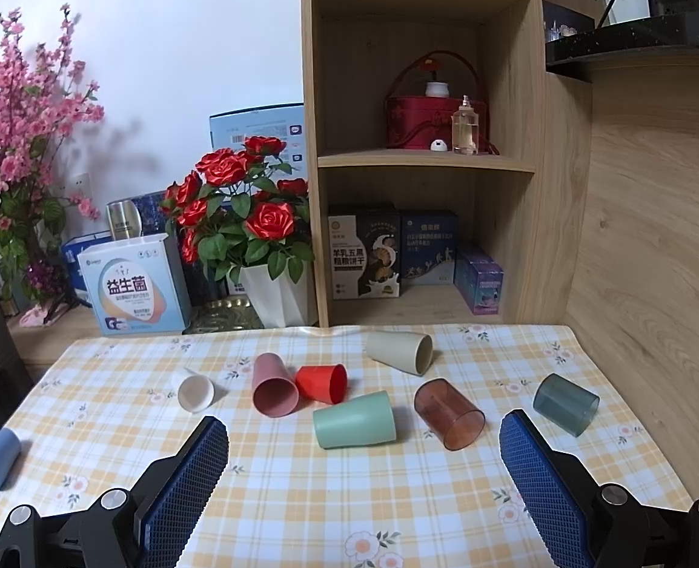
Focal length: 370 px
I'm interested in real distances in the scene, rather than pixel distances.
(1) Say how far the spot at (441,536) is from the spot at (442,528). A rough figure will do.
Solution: 0.01 m.
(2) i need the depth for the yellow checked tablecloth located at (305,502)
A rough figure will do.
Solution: 0.40 m.
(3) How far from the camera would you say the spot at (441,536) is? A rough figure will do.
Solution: 0.34 m.
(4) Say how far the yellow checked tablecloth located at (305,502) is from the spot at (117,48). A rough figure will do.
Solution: 1.25 m.
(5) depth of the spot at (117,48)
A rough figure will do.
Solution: 0.80 m.
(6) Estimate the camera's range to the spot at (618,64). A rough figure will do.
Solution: 0.44 m.
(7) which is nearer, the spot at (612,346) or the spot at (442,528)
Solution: The spot at (442,528).
